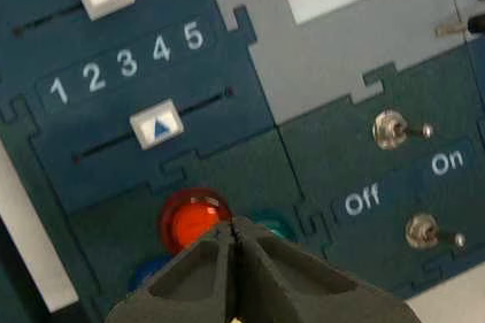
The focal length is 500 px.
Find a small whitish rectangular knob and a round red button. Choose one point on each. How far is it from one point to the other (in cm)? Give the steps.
Small whitish rectangular knob: pixel (158, 124), depth ≈ 20.9 cm
Round red button: pixel (195, 218), depth ≈ 21.2 cm
Gap in the image plane ≈ 4.3 cm
Depth gap = 21.2 - 20.9 = 0.3 cm
Total distance = sqrt(gap in the image plane^2 + depth gap^2) = sqrt(4.3^2 + 0.3^2) = 4.3 cm
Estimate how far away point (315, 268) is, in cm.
9.9
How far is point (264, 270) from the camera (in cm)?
9.9
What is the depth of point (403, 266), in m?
0.243
